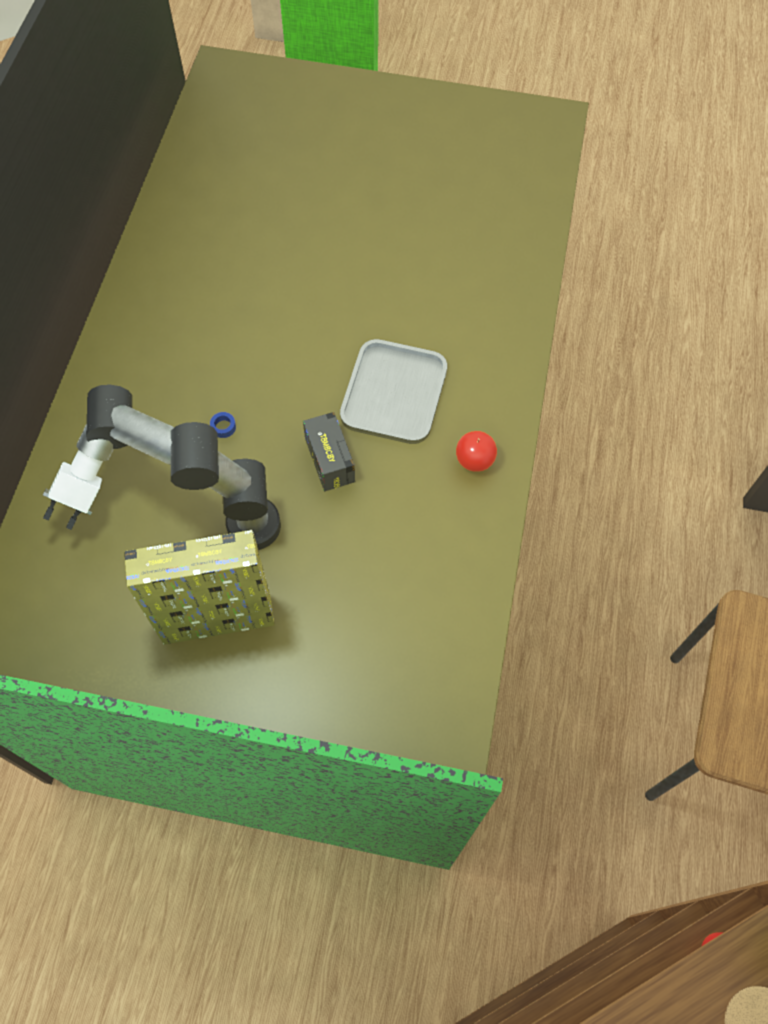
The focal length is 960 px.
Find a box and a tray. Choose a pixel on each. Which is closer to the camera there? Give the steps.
Box: pixel (201, 586), depth: about 149.9 cm
Tray: pixel (394, 391), depth: about 193.0 cm
Compare the depths: 149.9 < 193.0
Closer to the camera: box
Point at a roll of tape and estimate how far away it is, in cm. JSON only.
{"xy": [223, 417], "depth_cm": 189.0}
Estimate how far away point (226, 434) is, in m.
1.87
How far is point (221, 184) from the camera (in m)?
2.17
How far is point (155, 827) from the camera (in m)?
2.42
